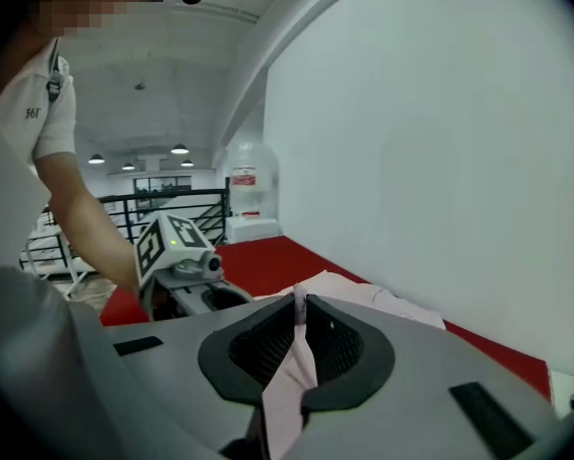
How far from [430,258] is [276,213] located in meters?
0.829

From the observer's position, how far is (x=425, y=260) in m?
0.301

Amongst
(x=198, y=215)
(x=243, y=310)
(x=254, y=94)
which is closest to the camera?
(x=243, y=310)

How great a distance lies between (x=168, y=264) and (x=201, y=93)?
11.996 feet

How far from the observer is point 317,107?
0.549 meters

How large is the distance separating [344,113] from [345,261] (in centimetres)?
55.1

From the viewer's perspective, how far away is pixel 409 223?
1.091 ft

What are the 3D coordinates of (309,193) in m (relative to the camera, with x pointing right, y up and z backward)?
(0.103, 0.166, -0.679)

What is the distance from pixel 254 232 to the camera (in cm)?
86.3

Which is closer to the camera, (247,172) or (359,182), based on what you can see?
(359,182)

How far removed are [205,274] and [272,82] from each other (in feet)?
4.402

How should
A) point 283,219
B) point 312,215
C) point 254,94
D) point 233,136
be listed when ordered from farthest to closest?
point 233,136 > point 254,94 > point 283,219 > point 312,215

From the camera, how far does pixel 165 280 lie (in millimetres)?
136

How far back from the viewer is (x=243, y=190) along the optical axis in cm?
82.1

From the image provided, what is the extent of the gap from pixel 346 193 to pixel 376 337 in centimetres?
51.2

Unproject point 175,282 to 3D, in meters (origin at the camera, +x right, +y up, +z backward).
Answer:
(-0.119, -0.057, -0.143)

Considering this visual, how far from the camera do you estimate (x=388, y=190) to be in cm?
37.0

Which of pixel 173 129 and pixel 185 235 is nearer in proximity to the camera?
pixel 185 235

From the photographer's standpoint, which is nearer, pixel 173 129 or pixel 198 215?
pixel 198 215

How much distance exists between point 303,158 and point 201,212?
7.080ft

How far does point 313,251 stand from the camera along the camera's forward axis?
706 mm

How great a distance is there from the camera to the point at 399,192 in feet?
1.131

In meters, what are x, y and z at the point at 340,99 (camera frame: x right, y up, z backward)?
(0.192, 0.491, -0.443)
